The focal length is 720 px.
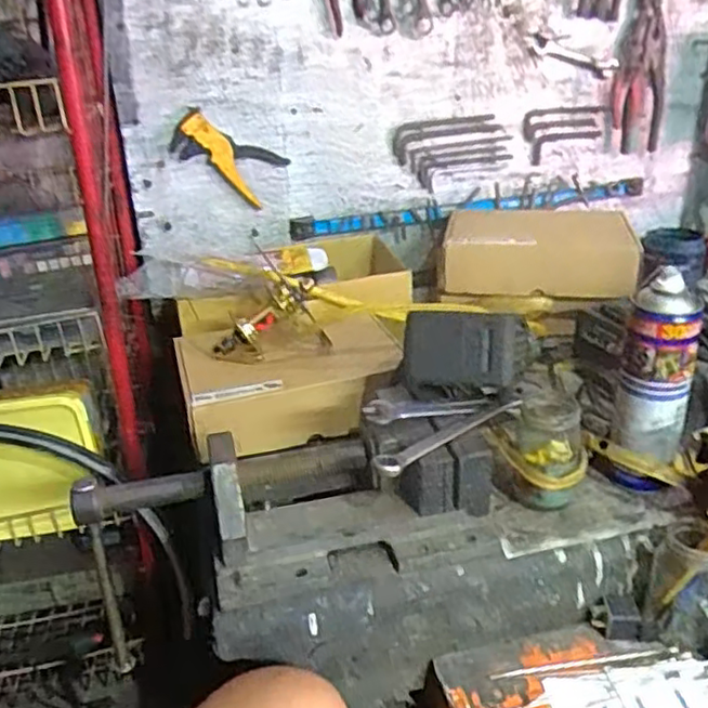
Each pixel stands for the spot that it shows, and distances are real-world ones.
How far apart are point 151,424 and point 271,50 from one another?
65.0 centimetres

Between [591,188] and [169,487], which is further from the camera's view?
[591,188]

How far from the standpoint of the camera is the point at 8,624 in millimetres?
1219

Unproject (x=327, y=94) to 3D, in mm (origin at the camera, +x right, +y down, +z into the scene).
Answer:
(-40, -396, 1100)

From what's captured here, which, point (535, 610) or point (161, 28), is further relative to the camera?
point (161, 28)

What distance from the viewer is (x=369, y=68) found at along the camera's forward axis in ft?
3.592

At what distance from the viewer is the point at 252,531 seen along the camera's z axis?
0.635 meters

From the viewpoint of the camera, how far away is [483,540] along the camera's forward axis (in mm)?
658

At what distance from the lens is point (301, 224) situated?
3.820 ft

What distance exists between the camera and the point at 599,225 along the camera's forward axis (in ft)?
3.453

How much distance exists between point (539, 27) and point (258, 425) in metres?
0.788

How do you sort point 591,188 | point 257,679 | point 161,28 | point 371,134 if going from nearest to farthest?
point 257,679
point 161,28
point 371,134
point 591,188

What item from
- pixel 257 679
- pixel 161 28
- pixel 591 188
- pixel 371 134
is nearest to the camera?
pixel 257 679

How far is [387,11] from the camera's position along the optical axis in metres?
1.042

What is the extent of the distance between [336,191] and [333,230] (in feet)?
0.205

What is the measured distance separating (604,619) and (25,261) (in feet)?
2.721

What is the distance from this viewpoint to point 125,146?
1.071 metres

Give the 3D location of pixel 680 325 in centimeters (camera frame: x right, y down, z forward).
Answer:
(29.6, -2.6, 65.0)

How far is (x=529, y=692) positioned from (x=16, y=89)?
78.0 centimetres

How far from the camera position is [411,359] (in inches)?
27.47

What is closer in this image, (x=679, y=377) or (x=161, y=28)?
(x=679, y=377)

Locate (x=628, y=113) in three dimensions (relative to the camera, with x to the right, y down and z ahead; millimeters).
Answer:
(467, -409, 1222)

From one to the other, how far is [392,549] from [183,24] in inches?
31.31
